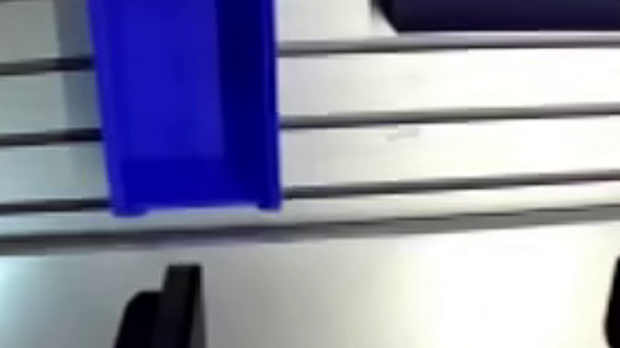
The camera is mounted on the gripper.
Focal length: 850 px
How far is it from pixel 117,20 over to pixel 251,67?
A: 9.3 cm
B: 72.0 cm
C: 18.4 cm
D: 36.4 cm
=> A
What's the z-distance of pixel 530,117 from the camera?
A: 109.0 cm
B: 29.8 cm
C: 57.0 cm
D: 15.6 cm
=> C
Please tell me the depth of pixel 251,67 as seen from the camera.
A: 70.6 cm
B: 49.9 cm
C: 99.9 cm
=> B
I want to know how far pixel 168,333 is from pixel 396,69.
A: 43.2 cm
B: 22.7 cm
=> A
How far off is pixel 381,219 from whoever took this picture?
A: 58.9 cm
B: 126.6 cm
C: 583.9 cm
D: 271.9 cm
=> A
